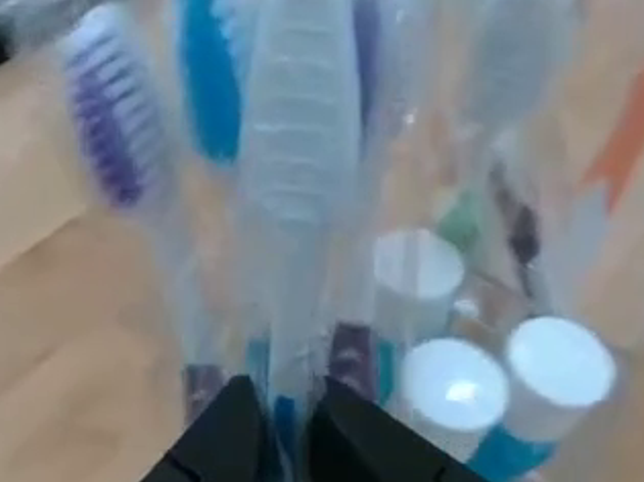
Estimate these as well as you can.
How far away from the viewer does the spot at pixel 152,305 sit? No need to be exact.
Approximately 25 cm.
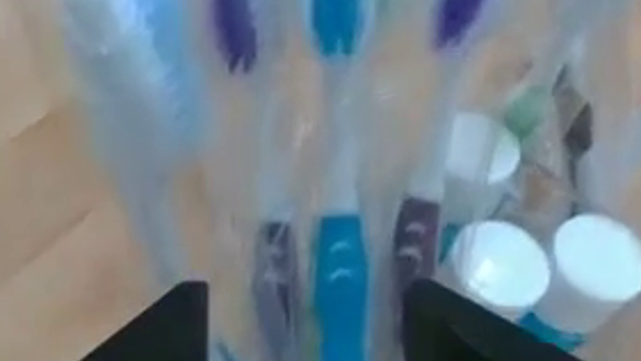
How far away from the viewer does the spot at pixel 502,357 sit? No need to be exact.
Approximately 8 cm.
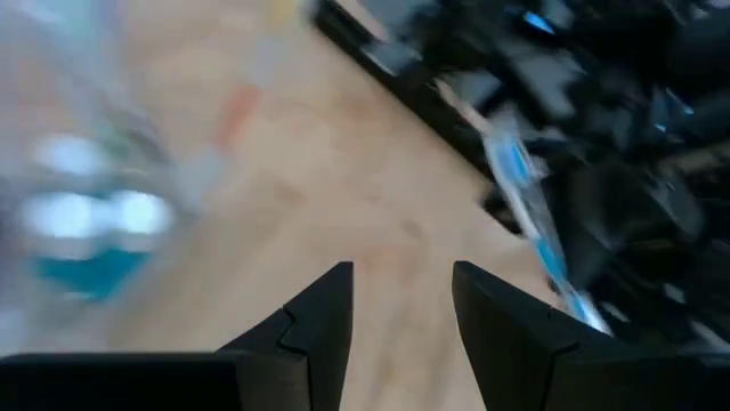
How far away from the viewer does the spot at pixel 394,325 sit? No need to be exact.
Approximately 34 cm.
